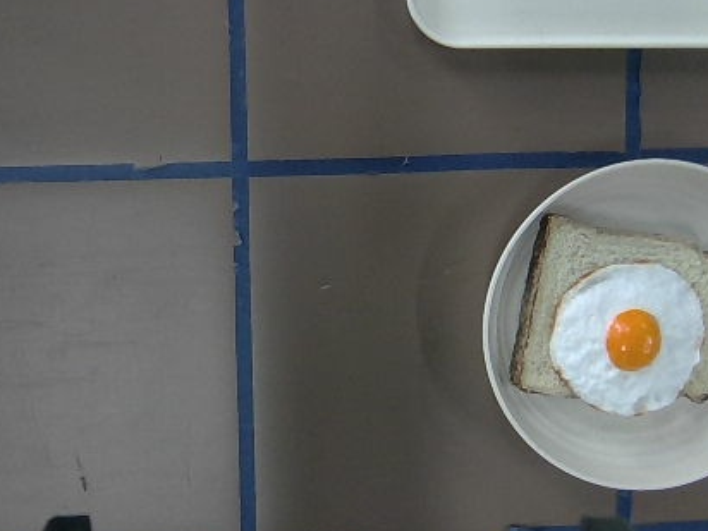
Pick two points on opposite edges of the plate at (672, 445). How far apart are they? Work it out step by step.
Real size ≈ 19.9 cm
Opposite edges: (647, 160), (647, 488)
Size in the image = 488 − 160 = 328 px
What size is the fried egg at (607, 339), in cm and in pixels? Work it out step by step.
Real size ≈ 9.3 cm
Opposite edges: (550, 339), (701, 339)
Size in the image = 701 − 550 = 151 px
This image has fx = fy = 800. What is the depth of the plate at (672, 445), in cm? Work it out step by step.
Distance from the camera = focal length × real size / size in the image = 800 × 19.9 / 328 = 48.5 cm
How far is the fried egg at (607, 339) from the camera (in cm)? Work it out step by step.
Distance from the camera = focal length × real size / size in the image = 800 × 9.3 / 151 = 49.3 cm
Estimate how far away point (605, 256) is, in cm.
47.2
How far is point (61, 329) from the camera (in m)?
0.490
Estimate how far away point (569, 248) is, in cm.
47.0
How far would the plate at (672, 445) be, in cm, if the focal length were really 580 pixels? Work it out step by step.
Distance from the camera = focal length × real size / size in the image = 580 × 19.9 / 328 = 35.2 cm
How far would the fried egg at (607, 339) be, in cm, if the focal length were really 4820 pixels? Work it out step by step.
Distance from the camera = focal length × real size / size in the image = 4820 × 9.3 / 151 = 296.9 cm
